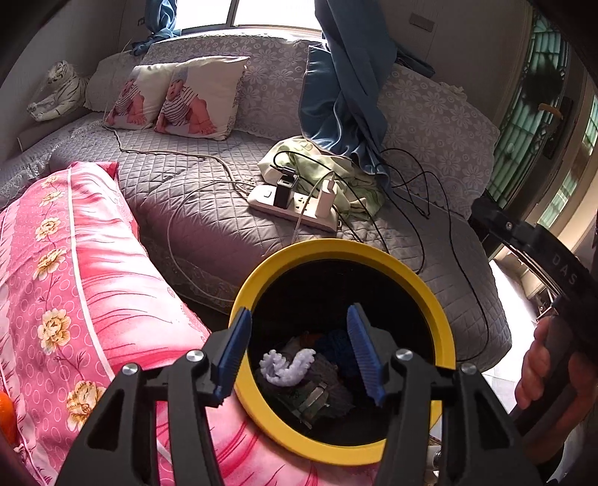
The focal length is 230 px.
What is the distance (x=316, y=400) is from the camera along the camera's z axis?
0.300 m

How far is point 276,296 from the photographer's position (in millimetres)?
278

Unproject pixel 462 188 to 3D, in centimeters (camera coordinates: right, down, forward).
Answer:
(64.0, -25.8, 70.7)

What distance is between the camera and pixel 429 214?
689 mm

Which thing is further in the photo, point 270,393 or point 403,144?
point 403,144

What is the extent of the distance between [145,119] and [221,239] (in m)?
0.866

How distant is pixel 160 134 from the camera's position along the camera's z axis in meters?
0.715

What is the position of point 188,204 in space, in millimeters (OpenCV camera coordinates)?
(-242, -108, 451)

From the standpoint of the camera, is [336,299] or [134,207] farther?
[134,207]

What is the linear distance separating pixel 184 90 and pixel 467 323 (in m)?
1.182

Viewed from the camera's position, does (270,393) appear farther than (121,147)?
No

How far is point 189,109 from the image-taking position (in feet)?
2.240

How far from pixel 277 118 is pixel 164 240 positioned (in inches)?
25.32

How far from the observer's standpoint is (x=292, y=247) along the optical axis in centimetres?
27.9

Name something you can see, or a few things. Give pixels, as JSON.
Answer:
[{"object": "pink floral pillow", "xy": [75, 280]}, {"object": "pale purple foam net", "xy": [286, 368]}]

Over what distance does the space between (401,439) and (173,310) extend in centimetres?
25.8

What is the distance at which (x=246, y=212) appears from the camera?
466mm

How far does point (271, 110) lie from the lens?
2.563ft
